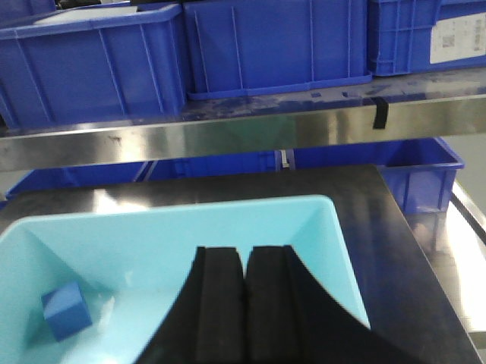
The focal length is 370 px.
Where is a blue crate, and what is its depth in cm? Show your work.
Location: (254, 47)
Endpoints: (190, 50), (365, 40)
Size in the image = √((365 - 190)² + (50 - 40)²) = 175 px
Physical size ≈ 32.1 cm
Distance from the camera = focal length × physical size / size in the image = 370 × 32.1 / 175 = 67.9 cm
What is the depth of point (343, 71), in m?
0.70
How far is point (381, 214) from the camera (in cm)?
49.0
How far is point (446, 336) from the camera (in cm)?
33.0
